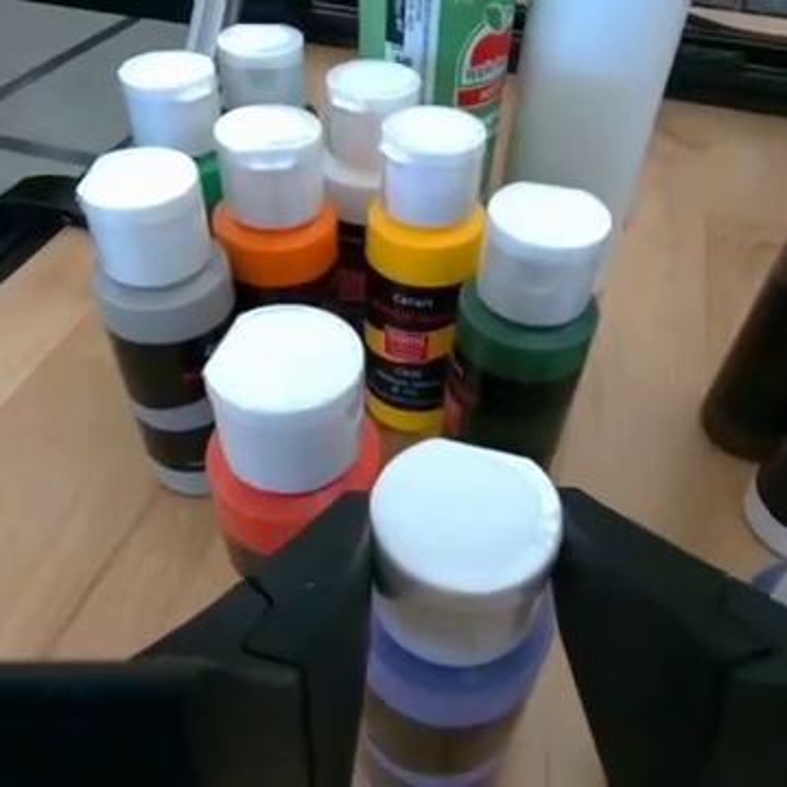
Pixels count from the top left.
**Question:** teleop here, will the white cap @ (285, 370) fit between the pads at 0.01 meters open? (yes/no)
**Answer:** No.

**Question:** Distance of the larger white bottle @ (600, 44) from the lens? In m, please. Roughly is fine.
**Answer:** 0.21 meters.

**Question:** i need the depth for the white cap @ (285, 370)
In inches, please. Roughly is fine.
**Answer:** 5 inches.

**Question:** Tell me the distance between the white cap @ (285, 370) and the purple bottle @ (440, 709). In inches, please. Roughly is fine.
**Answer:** 2 inches.

